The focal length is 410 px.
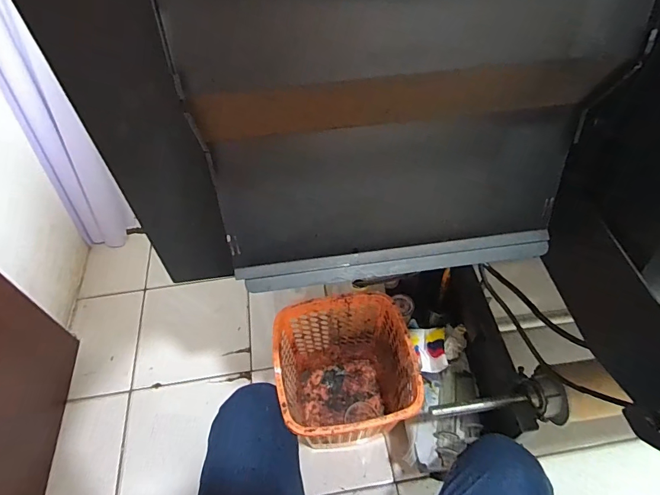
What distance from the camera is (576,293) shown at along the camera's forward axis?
466 mm

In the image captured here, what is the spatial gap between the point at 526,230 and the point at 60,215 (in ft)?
4.12

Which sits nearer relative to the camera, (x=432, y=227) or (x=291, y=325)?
(x=432, y=227)

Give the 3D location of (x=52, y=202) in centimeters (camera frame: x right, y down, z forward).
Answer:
(-78.7, -12.7, 115.8)

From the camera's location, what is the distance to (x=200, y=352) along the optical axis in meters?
1.10

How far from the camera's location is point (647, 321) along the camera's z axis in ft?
1.26

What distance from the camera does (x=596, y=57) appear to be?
0.33 m

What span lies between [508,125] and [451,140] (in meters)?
0.06

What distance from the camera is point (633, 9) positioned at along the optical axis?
11.93 inches

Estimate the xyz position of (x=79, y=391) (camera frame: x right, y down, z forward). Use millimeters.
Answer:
(-642, 369, 1048)

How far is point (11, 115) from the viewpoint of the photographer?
39.74 inches

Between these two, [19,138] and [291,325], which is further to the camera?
[19,138]

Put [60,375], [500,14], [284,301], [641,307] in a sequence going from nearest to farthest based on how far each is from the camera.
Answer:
1. [500,14]
2. [641,307]
3. [284,301]
4. [60,375]

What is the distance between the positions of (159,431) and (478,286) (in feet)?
2.65

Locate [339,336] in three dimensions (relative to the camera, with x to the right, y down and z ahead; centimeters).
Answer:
(2.2, 21.4, 98.1)

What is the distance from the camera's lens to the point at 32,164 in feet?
3.55

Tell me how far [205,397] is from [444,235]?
32.31 inches

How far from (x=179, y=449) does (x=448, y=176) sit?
2.952 feet

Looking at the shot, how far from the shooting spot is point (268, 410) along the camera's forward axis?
0.70m

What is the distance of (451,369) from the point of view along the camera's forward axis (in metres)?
0.86

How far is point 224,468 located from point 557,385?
1.796 ft

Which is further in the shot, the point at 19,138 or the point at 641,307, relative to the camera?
the point at 19,138

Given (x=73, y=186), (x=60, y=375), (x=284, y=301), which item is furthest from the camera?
(x=73, y=186)
